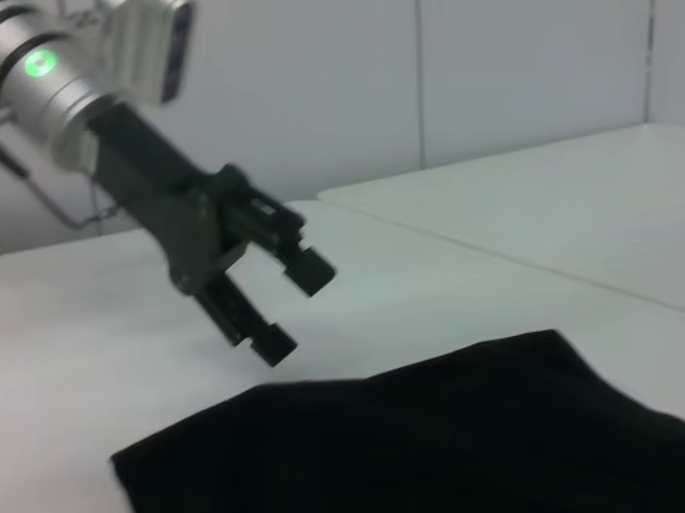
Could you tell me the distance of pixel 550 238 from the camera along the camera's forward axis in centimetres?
72.7

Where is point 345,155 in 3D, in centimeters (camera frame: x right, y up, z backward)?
(0.3, 12.0, -100.6)

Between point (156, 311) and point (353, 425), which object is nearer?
point (353, 425)

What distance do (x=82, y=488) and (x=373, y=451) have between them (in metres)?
0.137

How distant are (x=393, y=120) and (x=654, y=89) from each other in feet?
1.435

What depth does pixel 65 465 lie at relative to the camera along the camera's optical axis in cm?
42.6

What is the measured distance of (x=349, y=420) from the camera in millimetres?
428

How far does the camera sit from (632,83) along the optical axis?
1204mm

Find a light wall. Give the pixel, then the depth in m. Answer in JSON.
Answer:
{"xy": [519, 33], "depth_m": 1.087}

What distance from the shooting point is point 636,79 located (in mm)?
1207

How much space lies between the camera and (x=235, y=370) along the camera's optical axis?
0.512 m

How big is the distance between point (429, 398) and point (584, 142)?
78.2 centimetres

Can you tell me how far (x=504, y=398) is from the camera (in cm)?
44.1

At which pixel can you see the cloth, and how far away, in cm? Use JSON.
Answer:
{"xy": [476, 468], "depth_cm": 38.3}

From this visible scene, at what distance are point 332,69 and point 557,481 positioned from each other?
2.246 feet

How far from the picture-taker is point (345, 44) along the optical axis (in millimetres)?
971

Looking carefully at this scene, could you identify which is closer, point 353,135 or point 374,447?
point 374,447

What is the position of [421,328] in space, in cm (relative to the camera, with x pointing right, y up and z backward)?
(5.1, -4.6, -54.9)

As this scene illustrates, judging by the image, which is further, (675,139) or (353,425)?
(675,139)
